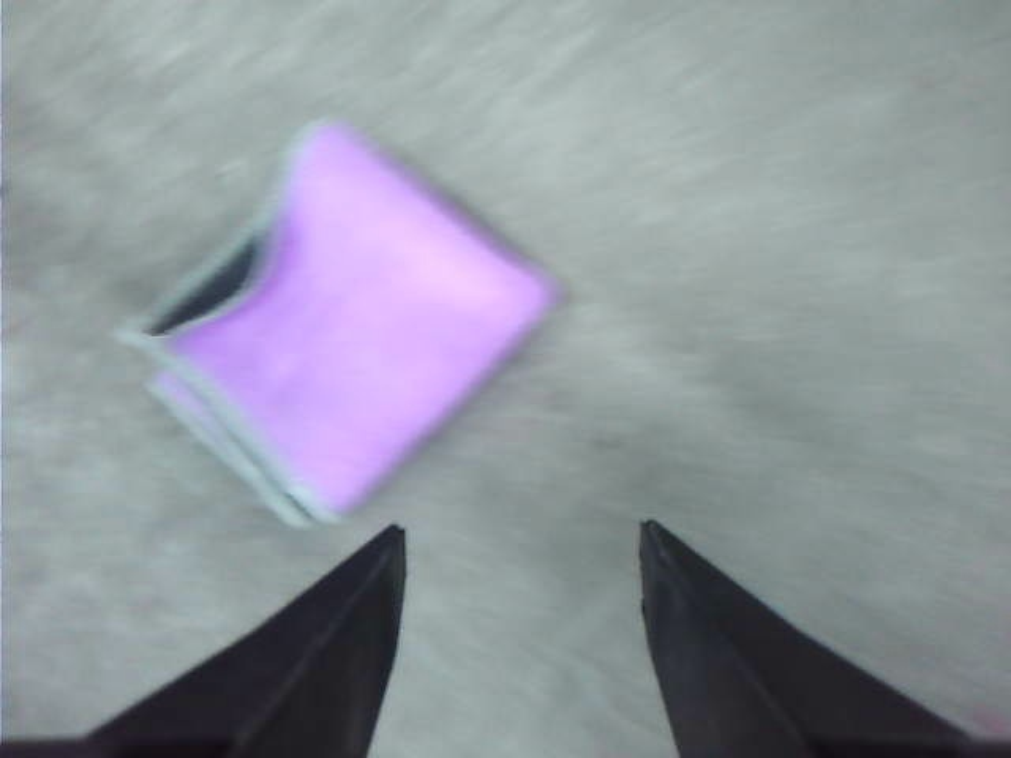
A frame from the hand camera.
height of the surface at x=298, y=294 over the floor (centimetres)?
It's 1.5 cm up.
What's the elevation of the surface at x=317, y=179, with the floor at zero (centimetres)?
Its height is 2.9 cm.
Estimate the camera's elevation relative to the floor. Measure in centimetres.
It's 27.2 cm up.
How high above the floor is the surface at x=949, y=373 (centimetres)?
It's 0.0 cm up.
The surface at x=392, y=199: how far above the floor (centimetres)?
Its height is 3.0 cm.
